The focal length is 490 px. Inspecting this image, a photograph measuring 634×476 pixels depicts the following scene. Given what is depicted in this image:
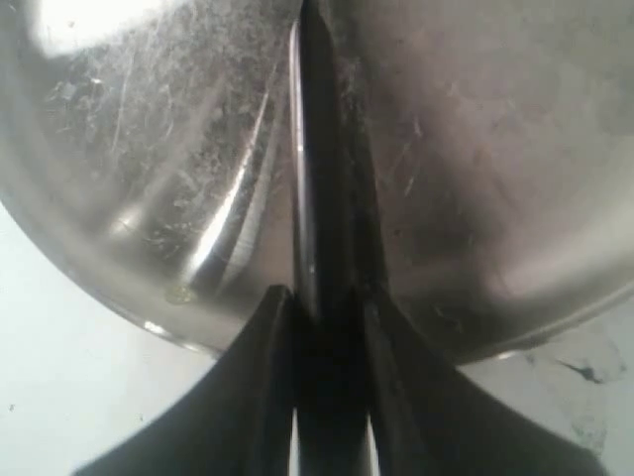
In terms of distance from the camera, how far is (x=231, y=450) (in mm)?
62

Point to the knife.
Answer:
(319, 168)

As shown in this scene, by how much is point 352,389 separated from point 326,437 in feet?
0.038

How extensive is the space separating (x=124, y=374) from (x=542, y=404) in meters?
0.137

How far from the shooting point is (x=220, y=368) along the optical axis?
0.085 metres

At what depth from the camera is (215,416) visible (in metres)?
0.070

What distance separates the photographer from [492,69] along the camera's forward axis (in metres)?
0.133

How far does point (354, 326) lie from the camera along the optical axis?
11.2 cm

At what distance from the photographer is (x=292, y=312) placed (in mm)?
115

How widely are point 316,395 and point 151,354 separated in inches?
3.45

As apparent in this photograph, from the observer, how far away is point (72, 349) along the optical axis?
0.181m

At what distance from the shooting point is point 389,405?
84 mm

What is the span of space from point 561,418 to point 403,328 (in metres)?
0.075

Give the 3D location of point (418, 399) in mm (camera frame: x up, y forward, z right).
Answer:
(-27, 73, 15)

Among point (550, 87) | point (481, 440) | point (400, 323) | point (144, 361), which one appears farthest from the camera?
point (144, 361)

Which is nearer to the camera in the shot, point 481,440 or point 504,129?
point 481,440

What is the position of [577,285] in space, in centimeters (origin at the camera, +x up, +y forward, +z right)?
(-1.9, 13.1, 6.9)

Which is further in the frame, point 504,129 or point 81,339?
point 81,339
